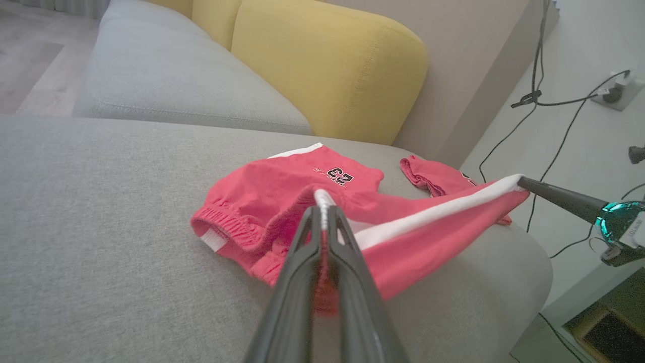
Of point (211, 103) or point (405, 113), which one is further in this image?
point (405, 113)

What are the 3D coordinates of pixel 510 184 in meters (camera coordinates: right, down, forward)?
(0.212, -0.009, 0.272)

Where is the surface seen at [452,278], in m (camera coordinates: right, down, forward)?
(0.169, 0.111, 0.317)

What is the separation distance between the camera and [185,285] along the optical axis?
0.185 metres

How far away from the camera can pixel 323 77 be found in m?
0.779

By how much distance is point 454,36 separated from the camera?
761 mm

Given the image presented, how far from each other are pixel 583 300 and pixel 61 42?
2.935 meters

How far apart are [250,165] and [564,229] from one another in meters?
0.919

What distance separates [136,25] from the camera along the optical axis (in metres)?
0.980

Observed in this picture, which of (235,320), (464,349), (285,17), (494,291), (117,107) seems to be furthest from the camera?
(285,17)

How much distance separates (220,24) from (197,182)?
5.448 ft

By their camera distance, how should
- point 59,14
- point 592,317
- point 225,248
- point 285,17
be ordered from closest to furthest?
point 225,248
point 592,317
point 285,17
point 59,14

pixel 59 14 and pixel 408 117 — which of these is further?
pixel 59 14

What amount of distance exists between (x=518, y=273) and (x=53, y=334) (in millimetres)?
555

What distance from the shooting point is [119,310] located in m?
0.157

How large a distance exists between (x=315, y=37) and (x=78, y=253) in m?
0.863

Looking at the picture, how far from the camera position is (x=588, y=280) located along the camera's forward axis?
0.580m

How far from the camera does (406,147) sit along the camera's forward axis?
3.006ft

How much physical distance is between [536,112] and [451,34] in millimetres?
387

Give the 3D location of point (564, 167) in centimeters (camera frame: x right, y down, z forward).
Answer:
(76.1, -7.8, 74.2)

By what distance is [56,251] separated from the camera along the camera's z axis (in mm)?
168

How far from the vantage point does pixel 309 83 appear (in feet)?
2.731

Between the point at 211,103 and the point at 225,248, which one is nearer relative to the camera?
the point at 225,248
